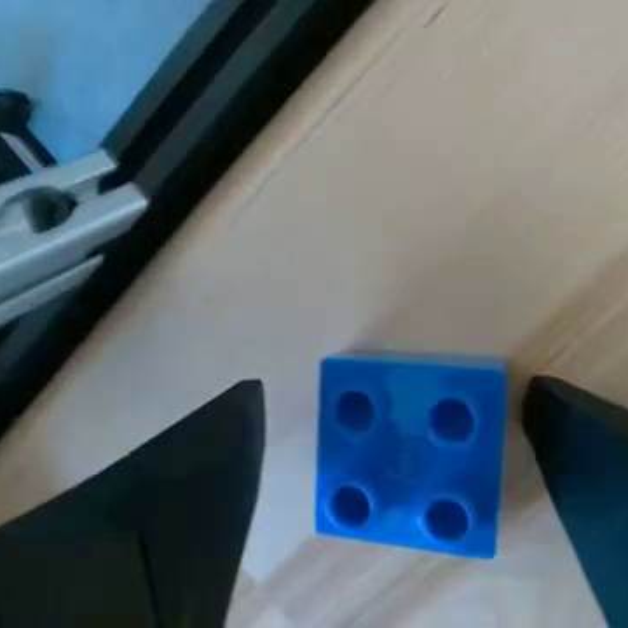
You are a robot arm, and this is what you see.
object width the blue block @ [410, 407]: 0.032 m
